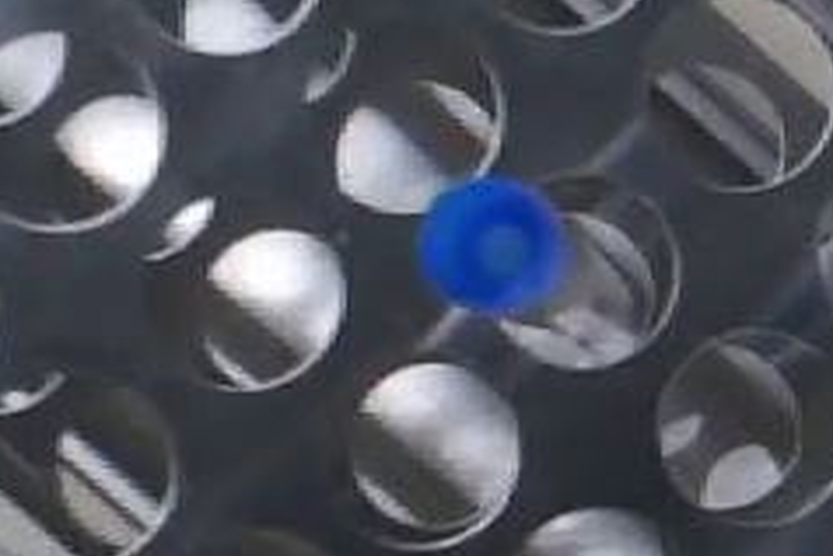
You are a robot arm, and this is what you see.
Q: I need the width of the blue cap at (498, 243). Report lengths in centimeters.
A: 1.3 cm
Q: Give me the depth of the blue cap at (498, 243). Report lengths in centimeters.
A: 15.3 cm
